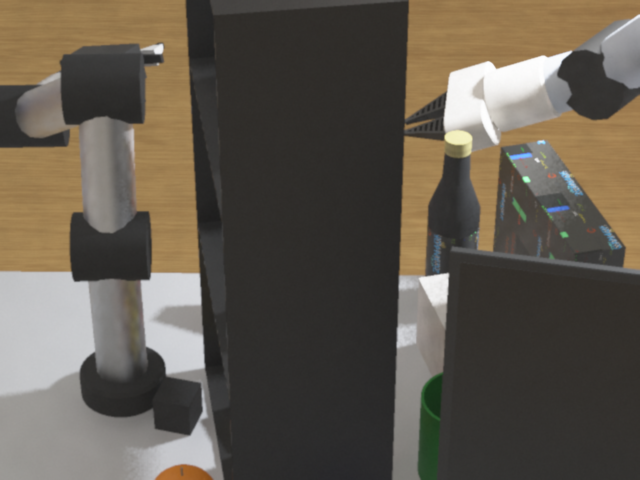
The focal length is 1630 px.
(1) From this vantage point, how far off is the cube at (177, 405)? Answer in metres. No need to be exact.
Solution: Roughly 1.7 m
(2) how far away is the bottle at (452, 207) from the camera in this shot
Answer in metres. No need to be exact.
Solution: Roughly 1.8 m
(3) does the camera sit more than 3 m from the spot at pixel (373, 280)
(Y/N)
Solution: N
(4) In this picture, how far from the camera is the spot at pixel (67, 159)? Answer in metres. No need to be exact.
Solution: Roughly 3.8 m
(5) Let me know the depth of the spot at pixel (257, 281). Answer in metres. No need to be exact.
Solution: Roughly 1.4 m
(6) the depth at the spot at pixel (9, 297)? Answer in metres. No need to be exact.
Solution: Roughly 2.0 m
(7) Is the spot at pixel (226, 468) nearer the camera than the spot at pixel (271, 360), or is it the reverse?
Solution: The spot at pixel (271, 360)
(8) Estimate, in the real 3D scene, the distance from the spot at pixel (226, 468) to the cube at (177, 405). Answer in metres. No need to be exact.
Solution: Roughly 0.1 m
